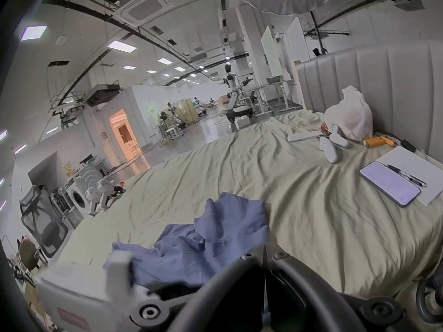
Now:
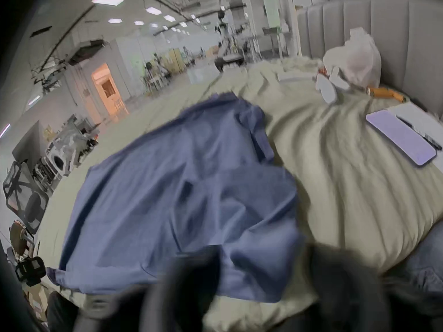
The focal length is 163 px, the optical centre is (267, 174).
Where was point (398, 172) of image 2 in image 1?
[384, 215]
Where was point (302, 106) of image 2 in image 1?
[309, 168]
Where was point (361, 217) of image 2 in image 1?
[354, 252]
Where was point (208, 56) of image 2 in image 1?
[218, 106]
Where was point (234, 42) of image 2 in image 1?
[242, 93]
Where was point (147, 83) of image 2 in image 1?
[163, 132]
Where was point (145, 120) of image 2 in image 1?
[174, 177]
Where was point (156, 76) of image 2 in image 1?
[171, 126]
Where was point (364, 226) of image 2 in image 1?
[356, 257]
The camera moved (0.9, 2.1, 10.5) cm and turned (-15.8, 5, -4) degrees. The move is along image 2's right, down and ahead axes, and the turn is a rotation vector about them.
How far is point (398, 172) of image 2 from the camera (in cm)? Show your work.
Same point in image 1: (384, 215)
Lens distortion: too large to triangulate
Depth by eye ≈ 19.6 cm
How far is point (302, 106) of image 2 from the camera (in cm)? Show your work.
Same point in image 1: (309, 168)
Lens distortion: too large to triangulate
Depth by eye ≈ 36.6 cm
